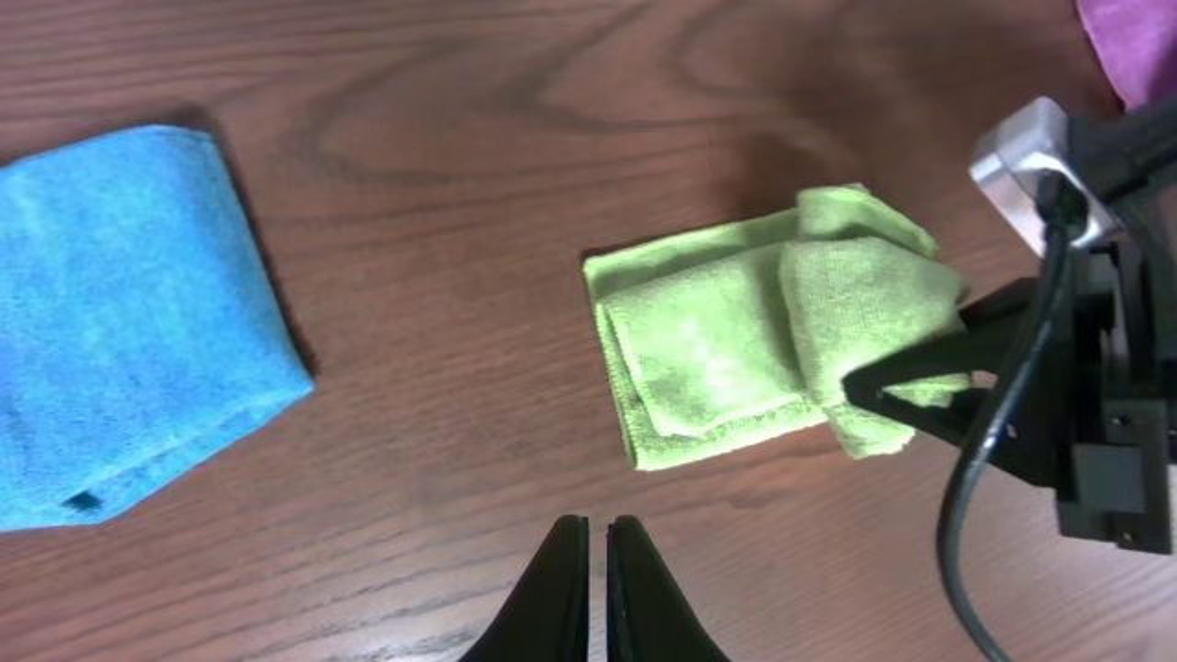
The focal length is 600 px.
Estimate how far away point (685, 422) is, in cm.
30.0
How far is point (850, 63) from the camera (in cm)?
36.7
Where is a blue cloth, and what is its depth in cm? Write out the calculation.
Location: (153, 366)
Opposite edges: (155, 125), (155, 490)
Size in pixels = 490 − 125 = 365 px
True size ≈ 15.6 cm
Depth = focal length × true size ÷ size in pixels = 600 × 15.6 ÷ 365 = 25.6 cm
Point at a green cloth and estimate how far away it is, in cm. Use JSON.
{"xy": [749, 306], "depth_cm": 30.8}
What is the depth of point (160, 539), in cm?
26.3
